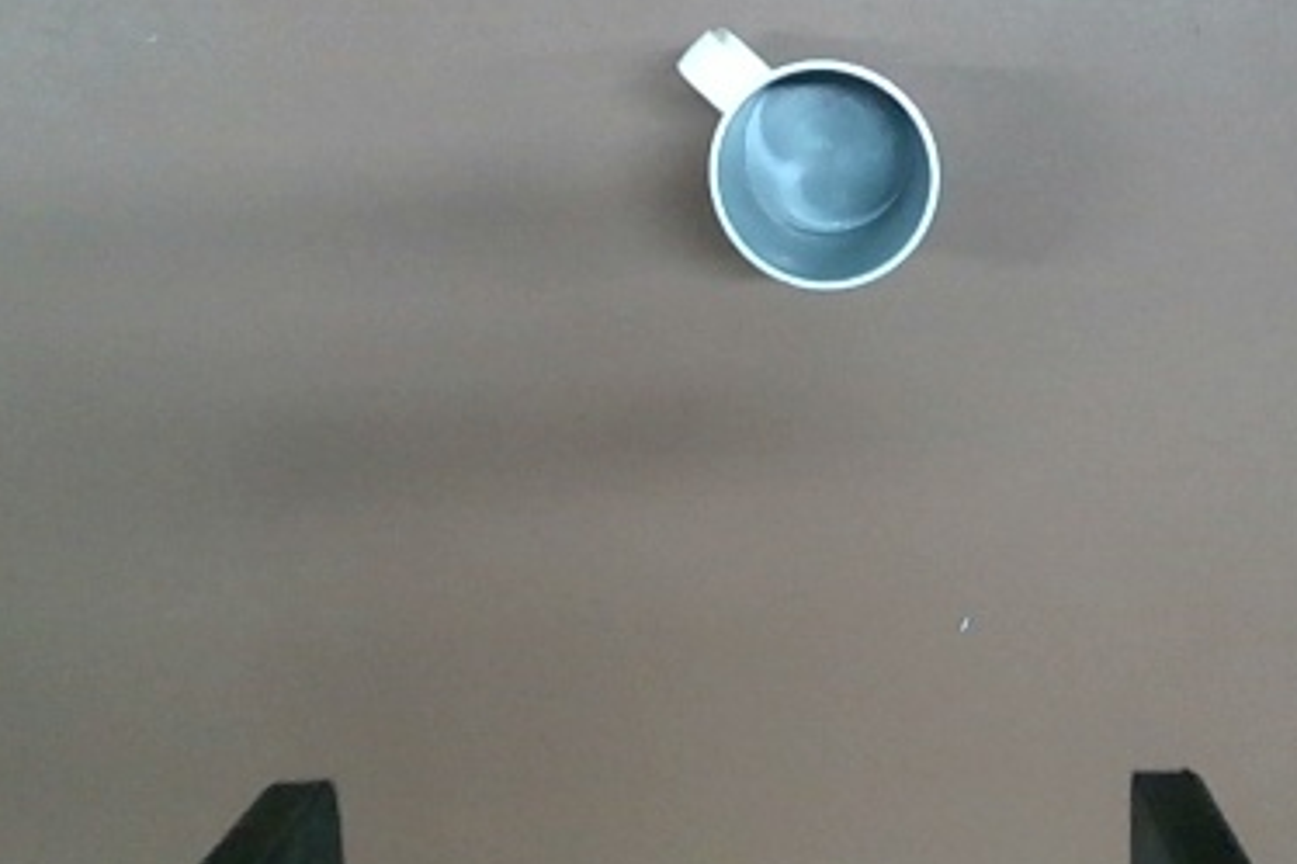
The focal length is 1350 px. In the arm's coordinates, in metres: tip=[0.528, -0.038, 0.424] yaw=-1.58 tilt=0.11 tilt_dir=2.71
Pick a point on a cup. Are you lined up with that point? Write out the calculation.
Cup: at (827, 154)
Going straight down, the gripper lands at: (833, 264)
Offset right in the image ≈ -0.004 m
Offset up in the image ≈ 0.036 m
Image right, in the arm's axes = (cos(yaw), sin(yaw)) = (cos(-1.58), sin(-1.58)) = (-0.009, -1.000)
Image up, in the arm's axes = (-sin(yaw), cos(yaw)) = (1.000, -0.009)
Move = offset right · image right + offset up · image up = -0.004 · (-0.009, -1.000) + 0.036 · (1.000, -0.009) = (0.036, 0.004) m
New position = tip + move = (0.528, -0.038) + (0.036, 0.004) = (0.564, -0.034) m
Distance to move = √(0.036² + 0.004²) = 0.036 m
Lined up (within 0.02 m)? 0.036 ≥ 0.02, so no
